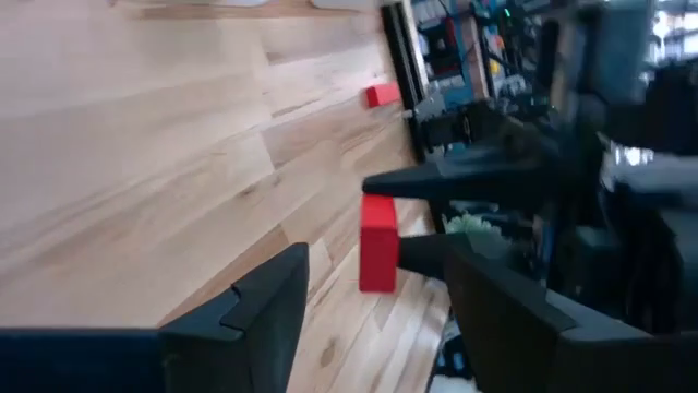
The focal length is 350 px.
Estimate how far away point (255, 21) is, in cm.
32.2
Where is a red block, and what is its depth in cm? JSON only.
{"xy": [378, 241], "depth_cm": 15.2}
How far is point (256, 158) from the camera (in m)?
0.306
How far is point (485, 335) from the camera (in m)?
0.084
